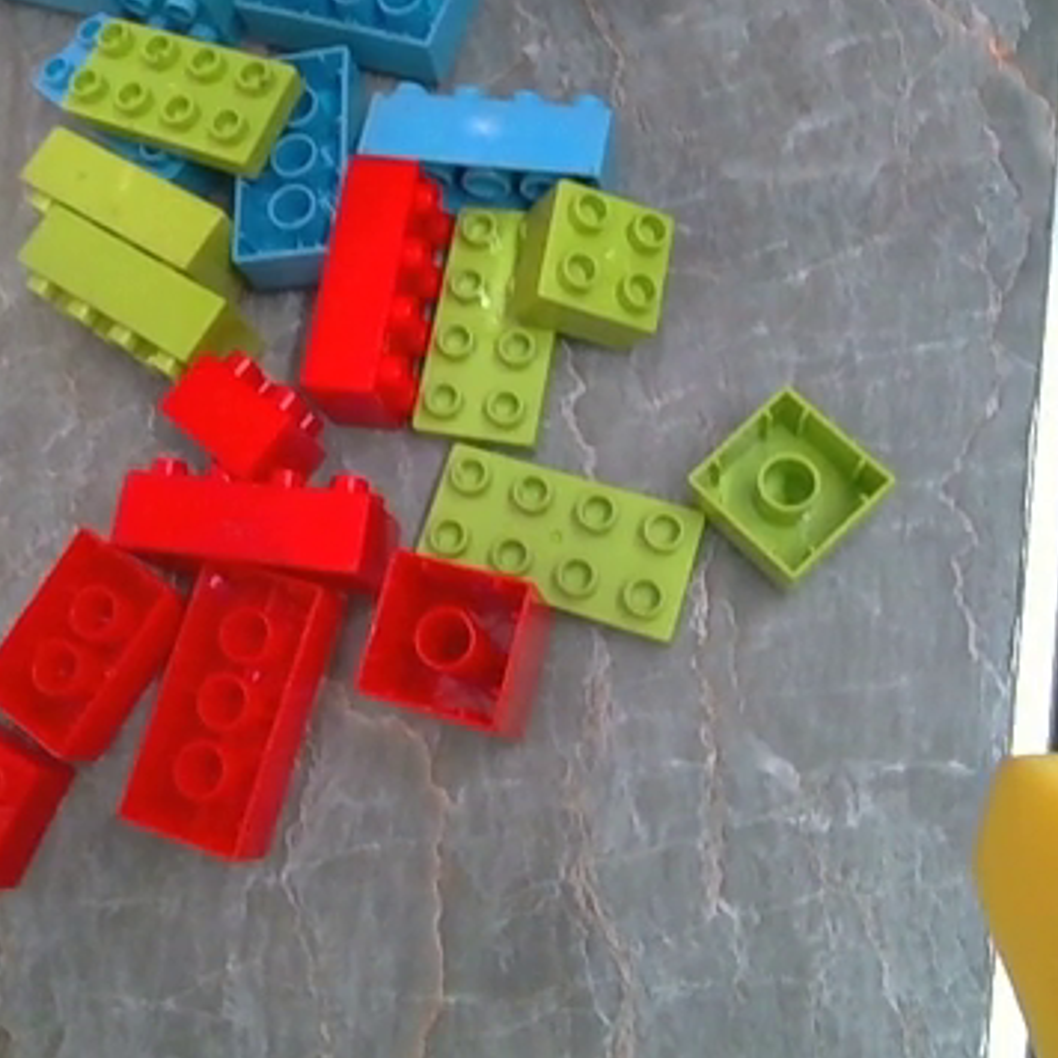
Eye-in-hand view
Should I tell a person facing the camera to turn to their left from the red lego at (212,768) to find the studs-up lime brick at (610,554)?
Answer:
yes
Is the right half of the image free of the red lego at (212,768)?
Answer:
yes
